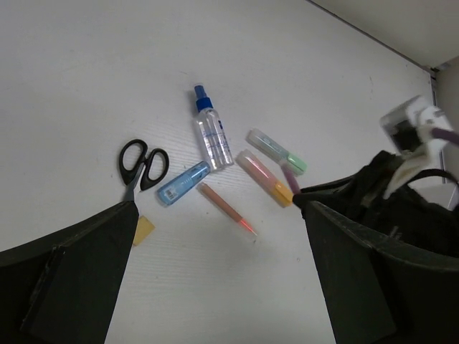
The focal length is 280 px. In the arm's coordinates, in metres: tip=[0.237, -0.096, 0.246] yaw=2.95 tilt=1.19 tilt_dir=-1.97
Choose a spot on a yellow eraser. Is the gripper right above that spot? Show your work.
Yellow eraser: at (145, 227)
Going straight down, the gripper lands at: (144, 230)
Offset right in the picture ≈ 0.002 m
Offset up in the picture ≈ 0.004 m
Picture right, in the arm's axes = (cos(yaw), sin(yaw)) = (cos(2.95), sin(2.95)) = (-0.982, 0.190)
Picture up, in the arm's axes = (-sin(yaw), cos(yaw)) = (-0.190, -0.982)
Move = offset right × picture right + offset up × picture up = 0.002 × (-0.982, 0.190) + 0.004 × (-0.190, -0.982) = (-0.003, -0.004) m
Goal = tip + move = (0.237, -0.096) + (-0.003, -0.004) = (0.234, -0.100) m
Distance to move = √((-0.003)² + (-0.004)²) = 0.005 m
Lined up (within 0.02 m)? 0.005 < 0.02, so yes
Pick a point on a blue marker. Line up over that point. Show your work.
Blue marker: at (169, 193)
Going straight down, the gripper lands at: (144, 230)
Offset right in the picture ≈ 0.029 m
Offset up in the picture ≈ 0.047 m
Picture right, in the arm's axes = (cos(yaw), sin(yaw)) = (cos(2.95), sin(2.95)) = (-0.982, 0.190)
Picture up, in the arm's axes = (-sin(yaw), cos(yaw)) = (-0.190, -0.982)
Move = offset right × picture right + offset up × picture up = 0.029 × (-0.982, 0.190) + 0.047 × (-0.190, -0.982) = (-0.037, -0.041) m
Goal = tip + move = (0.237, -0.096) + (-0.037, -0.041) = (0.200, -0.137) m
Distance to move = √((-0.037)² + (-0.041)²) = 0.055 m
Lined up before moving (within 0.02 m)? 0.055 ≥ 0.02, so no
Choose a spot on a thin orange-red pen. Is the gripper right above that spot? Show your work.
Thin orange-red pen: at (203, 186)
Going straight down, the gripper lands at: (144, 230)
Offset right in the picture ≈ 0.078 m
Offset up in the picture ≈ 0.063 m
Picture right, in the arm's axes = (cos(yaw), sin(yaw)) = (cos(2.95), sin(2.95)) = (-0.982, 0.190)
Picture up, in the arm's axes = (-sin(yaw), cos(yaw)) = (-0.190, -0.982)
Move = offset right × picture right + offset up × picture up = 0.078 × (-0.982, 0.190) + 0.063 × (-0.190, -0.982) = (-0.089, -0.047) m
Goal = tip + move = (0.237, -0.096) + (-0.089, -0.047) = (0.148, -0.143) m
Distance to move = √((-0.089)² + (-0.047)²) = 0.101 m
Lined up (within 0.02 m)? 0.101 ≥ 0.02, so no
